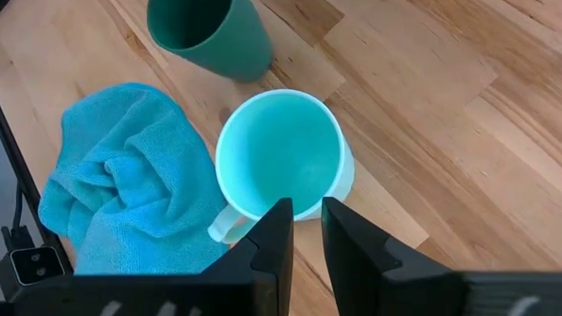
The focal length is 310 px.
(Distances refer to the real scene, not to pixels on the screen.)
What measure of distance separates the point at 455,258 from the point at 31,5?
654 millimetres

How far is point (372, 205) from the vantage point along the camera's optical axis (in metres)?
0.258

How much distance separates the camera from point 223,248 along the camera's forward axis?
285mm

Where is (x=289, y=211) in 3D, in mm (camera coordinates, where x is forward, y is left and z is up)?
(92, -2, -16)

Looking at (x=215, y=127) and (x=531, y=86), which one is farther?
(x=215, y=127)

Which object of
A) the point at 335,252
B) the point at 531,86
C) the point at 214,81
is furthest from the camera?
the point at 214,81

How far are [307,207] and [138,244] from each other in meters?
0.165

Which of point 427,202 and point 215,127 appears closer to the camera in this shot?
point 427,202

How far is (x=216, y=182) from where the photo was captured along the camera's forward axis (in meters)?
0.304

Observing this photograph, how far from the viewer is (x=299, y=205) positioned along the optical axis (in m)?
0.276

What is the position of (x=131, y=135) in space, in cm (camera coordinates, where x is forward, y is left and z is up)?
(33.6, 16.4, 2.4)

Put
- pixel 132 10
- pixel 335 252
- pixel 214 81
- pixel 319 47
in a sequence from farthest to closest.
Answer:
pixel 132 10, pixel 214 81, pixel 319 47, pixel 335 252

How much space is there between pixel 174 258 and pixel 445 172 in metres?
0.255

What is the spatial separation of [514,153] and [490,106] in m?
0.041

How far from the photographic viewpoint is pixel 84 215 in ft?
1.088

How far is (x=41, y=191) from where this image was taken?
38.8 cm

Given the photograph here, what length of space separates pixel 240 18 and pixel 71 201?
0.915 ft

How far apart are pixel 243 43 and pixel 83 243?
0.251 metres

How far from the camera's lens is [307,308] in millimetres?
260

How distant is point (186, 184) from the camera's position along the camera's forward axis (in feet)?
0.991

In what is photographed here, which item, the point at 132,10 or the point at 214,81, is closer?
the point at 214,81

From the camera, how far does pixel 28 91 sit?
43.6 centimetres

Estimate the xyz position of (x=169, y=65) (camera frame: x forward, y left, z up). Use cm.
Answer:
(35.8, 13.0, 10.8)
